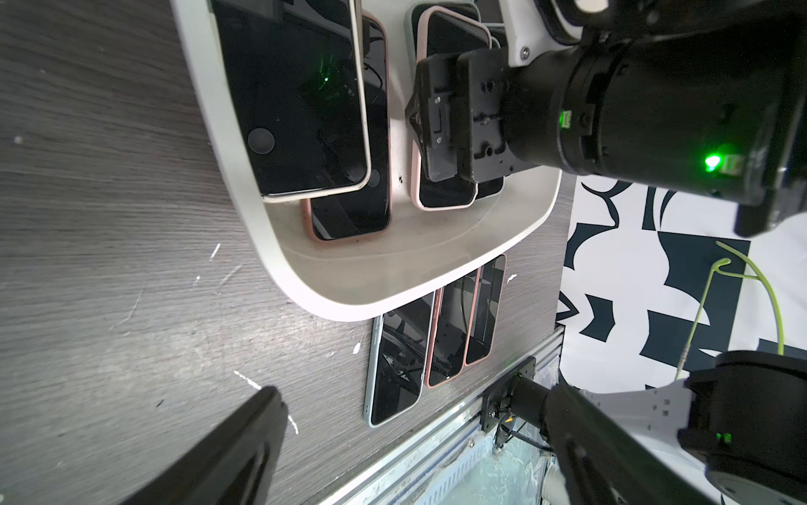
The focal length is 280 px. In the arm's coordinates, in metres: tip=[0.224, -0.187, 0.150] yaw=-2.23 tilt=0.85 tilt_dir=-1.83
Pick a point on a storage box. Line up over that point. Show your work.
Storage box: pixel (331, 301)
Where the gripper would land: (262, 299)
Offset right in the image: about 0.004 m
Offset up in the image: about 0.018 m
Image right, in the arm's axes = (cos(yaw), sin(yaw)) = (cos(-2.23), sin(-2.23)) = (-0.612, -0.790)
Image up, in the arm's axes = (-sin(yaw), cos(yaw)) = (0.790, -0.612)
Move = offset right * image right + offset up * image up = 0.004 * (-0.612, -0.790) + 0.018 * (0.790, -0.612) = (0.012, -0.014) m
Goal = tip + move = (0.224, -0.187) + (0.012, -0.014) = (0.236, -0.201) m
Length of the move = sqrt(0.012^2 + (-0.014)^2) = 0.018 m
Lined up to begin with (within 0.02 m)? 0.018 < 0.02, so yes
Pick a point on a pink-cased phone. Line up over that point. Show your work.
Pink-cased phone: pixel (441, 192)
Where the gripper would land: (262, 299)
Offset right in the image: about 0.156 m
Offset up in the image: about 0.065 m
Image right, in the arm's axes = (cos(yaw), sin(yaw)) = (cos(-2.23), sin(-2.23)) = (-0.612, -0.790)
Image up, in the arm's axes = (-sin(yaw), cos(yaw)) = (0.790, -0.612)
Move = offset right * image right + offset up * image up = 0.156 * (-0.612, -0.790) + 0.065 * (0.790, -0.612) = (-0.044, -0.163) m
Goal = tip + move = (0.224, -0.187) + (-0.044, -0.163) = (0.180, -0.350) m
Length of the move = sqrt((-0.044)^2 + (-0.163)^2) = 0.169 m
Lined up to begin with (within 0.02 m)? 0.169 >= 0.02, so no
